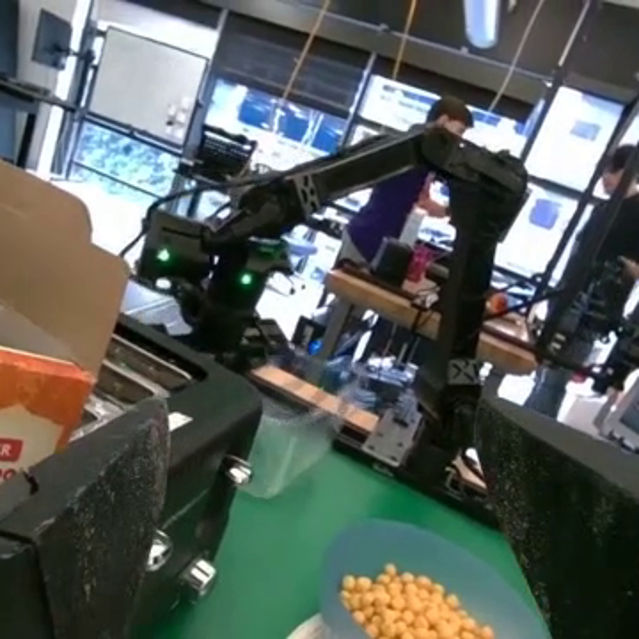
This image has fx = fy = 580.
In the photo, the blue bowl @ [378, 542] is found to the right of the gripper.
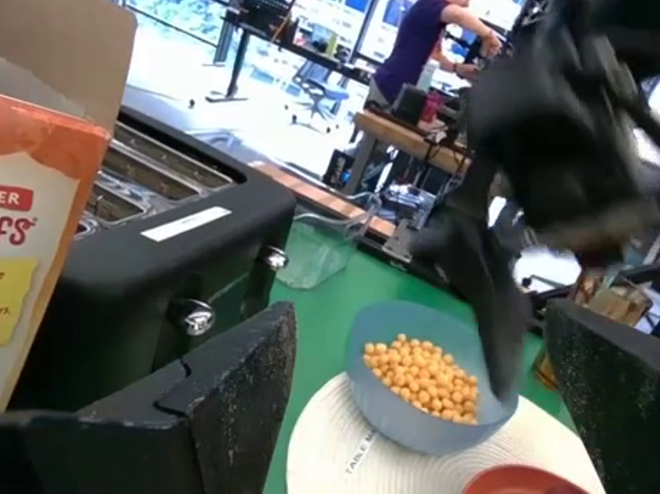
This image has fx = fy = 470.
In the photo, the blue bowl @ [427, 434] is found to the right of the gripper.
